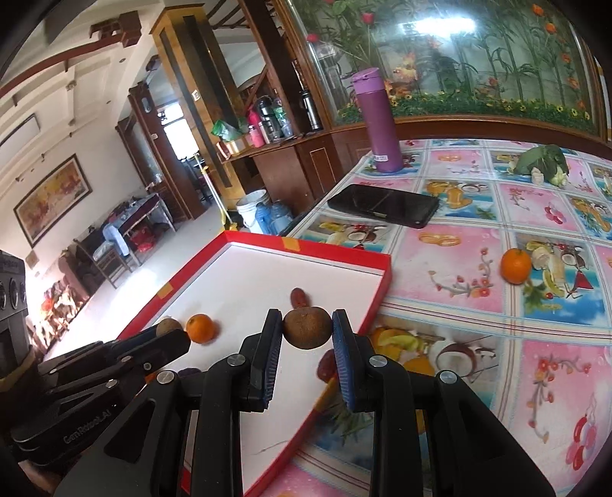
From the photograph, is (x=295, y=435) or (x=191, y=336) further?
(x=191, y=336)

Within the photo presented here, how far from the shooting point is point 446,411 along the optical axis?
0.049 m

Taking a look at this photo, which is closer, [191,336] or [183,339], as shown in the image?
[183,339]

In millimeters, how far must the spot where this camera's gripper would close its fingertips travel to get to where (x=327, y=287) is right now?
113

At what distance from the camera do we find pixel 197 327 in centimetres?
20.8

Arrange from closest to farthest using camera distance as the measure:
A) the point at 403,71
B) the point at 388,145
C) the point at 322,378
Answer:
the point at 322,378
the point at 388,145
the point at 403,71

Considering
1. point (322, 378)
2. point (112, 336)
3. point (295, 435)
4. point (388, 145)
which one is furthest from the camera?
point (112, 336)

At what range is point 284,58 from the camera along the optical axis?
1188 mm

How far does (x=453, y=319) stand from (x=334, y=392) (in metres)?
0.116

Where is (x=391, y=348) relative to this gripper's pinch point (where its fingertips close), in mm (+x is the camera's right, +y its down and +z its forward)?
(69, 39, 41)

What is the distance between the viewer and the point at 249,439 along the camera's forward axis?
0.443ft

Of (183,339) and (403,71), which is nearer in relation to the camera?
(183,339)

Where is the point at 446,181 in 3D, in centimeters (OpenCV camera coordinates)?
(25.2, -13.2, 34.6)

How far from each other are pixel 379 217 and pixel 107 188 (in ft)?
16.921

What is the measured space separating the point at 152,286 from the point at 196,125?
1.718 m

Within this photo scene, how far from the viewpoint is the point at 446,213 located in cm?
27.9

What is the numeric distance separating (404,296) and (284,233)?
0.211 metres

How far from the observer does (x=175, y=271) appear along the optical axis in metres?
2.219

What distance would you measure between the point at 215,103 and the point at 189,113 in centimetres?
30.1

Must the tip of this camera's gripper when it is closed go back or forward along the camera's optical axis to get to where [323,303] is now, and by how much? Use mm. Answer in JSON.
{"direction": "forward", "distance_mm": 96}

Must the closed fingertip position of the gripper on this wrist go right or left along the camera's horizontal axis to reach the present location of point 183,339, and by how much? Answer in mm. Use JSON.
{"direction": "left", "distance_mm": 81}

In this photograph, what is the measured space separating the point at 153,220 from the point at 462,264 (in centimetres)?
440.5

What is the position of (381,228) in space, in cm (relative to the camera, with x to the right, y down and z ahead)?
(10.4, -3.6, 30.5)

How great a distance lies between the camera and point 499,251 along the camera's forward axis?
19.3cm

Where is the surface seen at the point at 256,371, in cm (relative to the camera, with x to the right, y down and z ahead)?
(-1.7, 4.1, 7.5)

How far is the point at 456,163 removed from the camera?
39.0 centimetres

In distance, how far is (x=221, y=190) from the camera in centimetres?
226.4
